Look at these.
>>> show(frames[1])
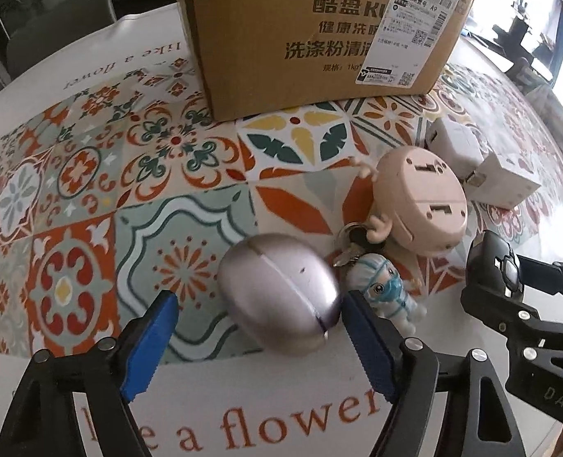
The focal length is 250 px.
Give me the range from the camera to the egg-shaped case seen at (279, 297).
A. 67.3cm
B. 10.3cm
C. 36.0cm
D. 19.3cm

B. 10.3cm

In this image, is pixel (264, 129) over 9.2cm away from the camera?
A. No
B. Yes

B. Yes

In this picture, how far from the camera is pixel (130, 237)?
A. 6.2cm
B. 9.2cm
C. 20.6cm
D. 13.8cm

D. 13.8cm

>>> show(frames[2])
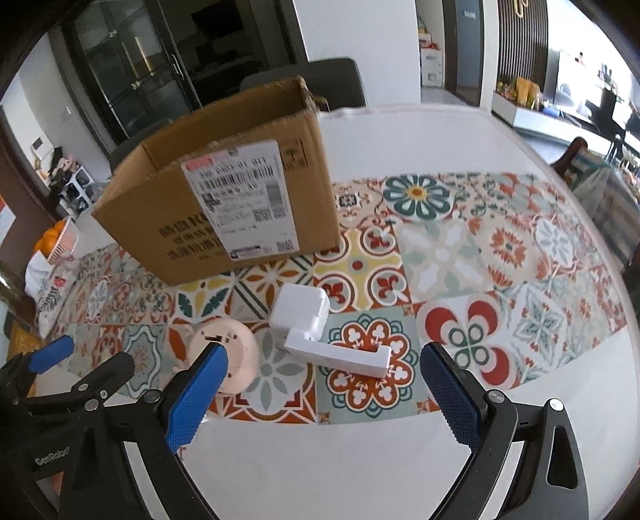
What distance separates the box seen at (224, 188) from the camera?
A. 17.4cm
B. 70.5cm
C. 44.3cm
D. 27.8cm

A. 17.4cm

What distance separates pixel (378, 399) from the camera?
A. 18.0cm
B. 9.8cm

A. 18.0cm

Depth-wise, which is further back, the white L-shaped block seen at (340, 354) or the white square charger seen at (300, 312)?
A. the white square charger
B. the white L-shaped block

A. the white square charger

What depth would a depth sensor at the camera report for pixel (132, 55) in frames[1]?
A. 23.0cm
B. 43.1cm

A. 23.0cm

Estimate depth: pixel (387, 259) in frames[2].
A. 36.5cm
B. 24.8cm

B. 24.8cm

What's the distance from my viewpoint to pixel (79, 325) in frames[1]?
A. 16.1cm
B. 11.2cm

B. 11.2cm

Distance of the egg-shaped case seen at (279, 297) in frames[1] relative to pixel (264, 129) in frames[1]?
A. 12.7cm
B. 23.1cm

A. 12.7cm

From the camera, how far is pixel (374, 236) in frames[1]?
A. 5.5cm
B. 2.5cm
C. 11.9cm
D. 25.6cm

C. 11.9cm

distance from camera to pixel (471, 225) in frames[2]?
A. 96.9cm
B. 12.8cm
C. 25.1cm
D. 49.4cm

C. 25.1cm

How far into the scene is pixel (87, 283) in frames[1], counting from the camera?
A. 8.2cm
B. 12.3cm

B. 12.3cm

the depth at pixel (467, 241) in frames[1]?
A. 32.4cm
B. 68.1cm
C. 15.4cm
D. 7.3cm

C. 15.4cm

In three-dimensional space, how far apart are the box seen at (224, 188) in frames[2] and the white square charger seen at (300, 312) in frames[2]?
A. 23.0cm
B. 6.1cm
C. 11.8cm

C. 11.8cm

